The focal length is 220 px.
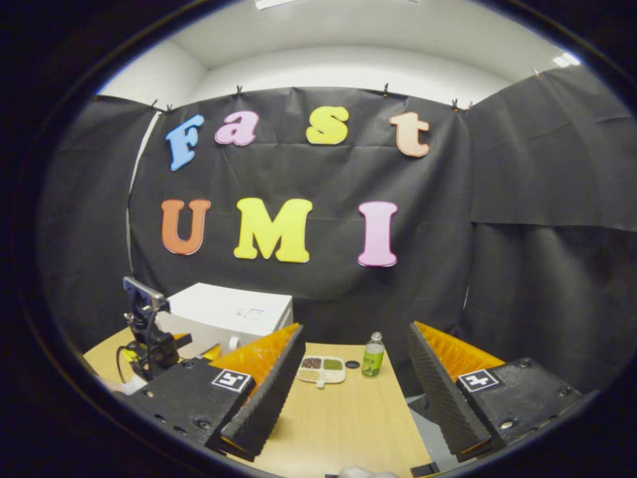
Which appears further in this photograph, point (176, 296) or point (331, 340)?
point (331, 340)

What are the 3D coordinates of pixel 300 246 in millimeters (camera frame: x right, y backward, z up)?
(-77, -924, -37)

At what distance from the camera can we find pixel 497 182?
0.593m

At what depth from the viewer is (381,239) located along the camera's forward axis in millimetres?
864

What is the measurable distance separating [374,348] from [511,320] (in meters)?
0.513

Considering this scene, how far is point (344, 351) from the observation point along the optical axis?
0.725m

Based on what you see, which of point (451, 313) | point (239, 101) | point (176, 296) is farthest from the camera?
point (239, 101)

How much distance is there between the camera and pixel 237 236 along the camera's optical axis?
935 millimetres

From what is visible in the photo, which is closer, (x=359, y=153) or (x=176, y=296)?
(x=176, y=296)

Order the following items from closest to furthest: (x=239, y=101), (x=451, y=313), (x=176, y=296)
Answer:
(x=176, y=296) → (x=451, y=313) → (x=239, y=101)

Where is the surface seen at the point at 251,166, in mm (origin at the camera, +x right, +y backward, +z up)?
(-329, -929, 383)

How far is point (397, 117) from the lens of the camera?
82.2cm

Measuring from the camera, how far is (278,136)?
0.915 m

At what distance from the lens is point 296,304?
0.926m

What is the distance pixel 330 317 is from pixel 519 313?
78.8cm

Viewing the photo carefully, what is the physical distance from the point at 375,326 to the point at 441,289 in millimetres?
357

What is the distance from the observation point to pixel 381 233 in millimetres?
862

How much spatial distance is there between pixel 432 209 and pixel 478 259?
0.327 meters

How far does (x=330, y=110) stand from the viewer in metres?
0.880

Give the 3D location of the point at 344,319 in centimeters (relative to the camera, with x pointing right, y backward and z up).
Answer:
(11.0, -90.3, -41.6)

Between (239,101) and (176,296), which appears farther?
(239,101)

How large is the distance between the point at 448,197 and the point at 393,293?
54.8 cm

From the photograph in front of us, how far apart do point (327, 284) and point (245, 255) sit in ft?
1.322
